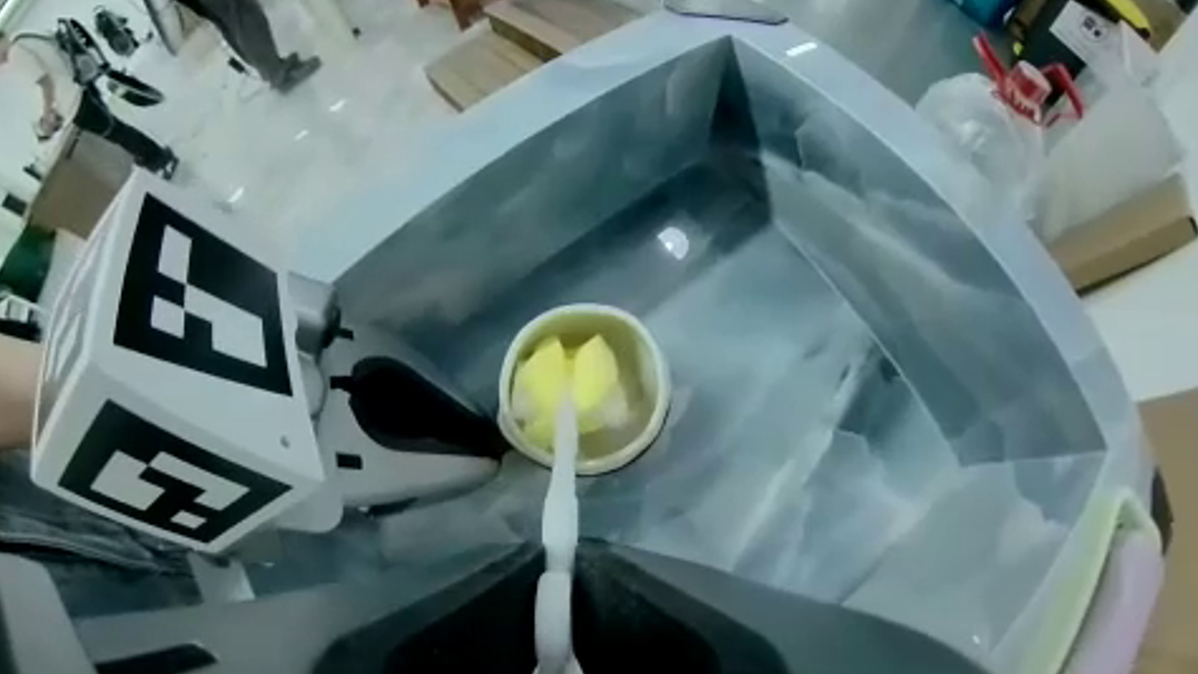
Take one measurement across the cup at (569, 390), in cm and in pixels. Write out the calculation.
True span ≈ 9.0 cm
Endpoints: (498, 390), (669, 390)
Apparent span = 669 − 498 = 171 px
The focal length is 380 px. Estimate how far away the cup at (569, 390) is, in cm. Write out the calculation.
Distance from the camera = focal length × true span / apparent span = 380 × 9.0 / 171 = 20.0 cm
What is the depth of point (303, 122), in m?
1.52
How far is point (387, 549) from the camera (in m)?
0.26
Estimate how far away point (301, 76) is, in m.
1.65
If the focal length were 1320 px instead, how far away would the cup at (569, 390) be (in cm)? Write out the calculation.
Distance from the camera = focal length × true span / apparent span = 1320 × 9.0 / 171 = 69.5 cm
